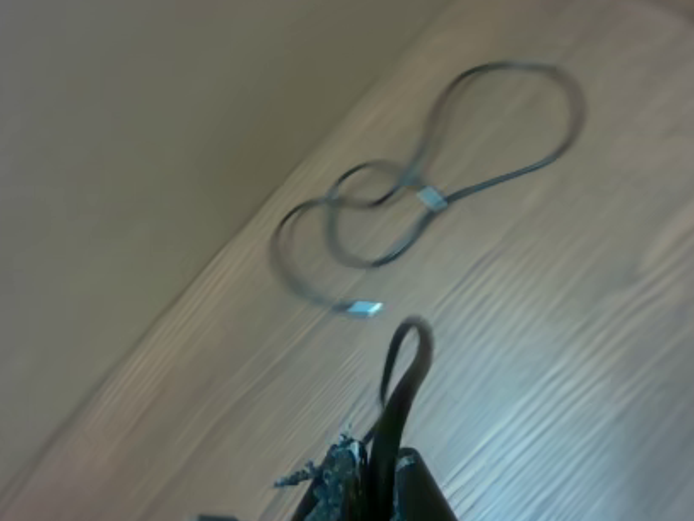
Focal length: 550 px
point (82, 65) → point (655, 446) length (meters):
0.568
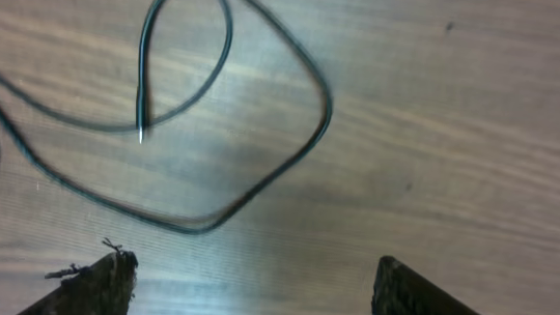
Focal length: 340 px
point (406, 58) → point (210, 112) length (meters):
0.142
